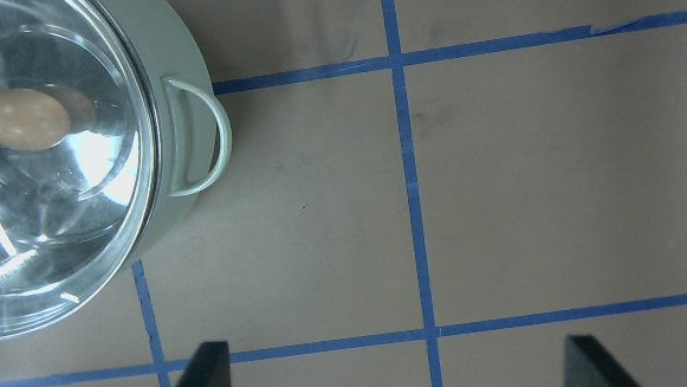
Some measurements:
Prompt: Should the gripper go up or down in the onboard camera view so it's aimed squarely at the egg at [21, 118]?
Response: up

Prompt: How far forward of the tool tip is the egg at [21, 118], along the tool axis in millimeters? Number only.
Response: 218

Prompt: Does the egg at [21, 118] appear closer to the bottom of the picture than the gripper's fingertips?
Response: no

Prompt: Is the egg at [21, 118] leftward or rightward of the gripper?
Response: left

